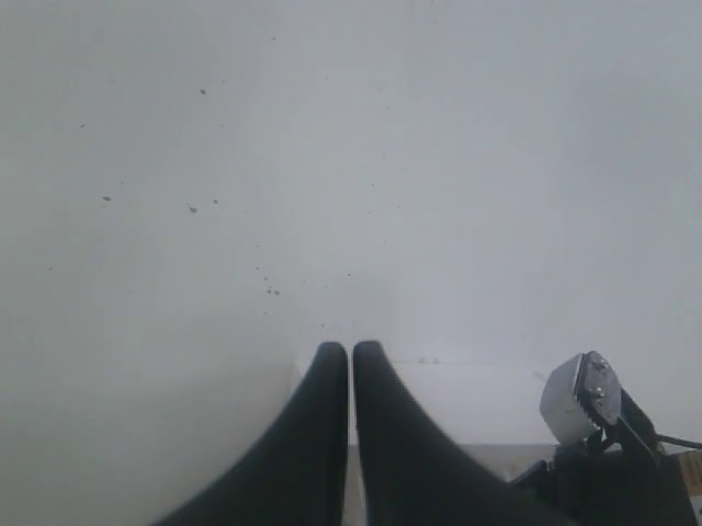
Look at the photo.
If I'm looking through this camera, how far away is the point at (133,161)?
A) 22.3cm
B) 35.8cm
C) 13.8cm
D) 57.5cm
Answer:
D
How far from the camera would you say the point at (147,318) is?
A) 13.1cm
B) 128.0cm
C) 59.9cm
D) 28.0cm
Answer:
C
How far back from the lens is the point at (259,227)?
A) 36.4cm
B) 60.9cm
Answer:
B
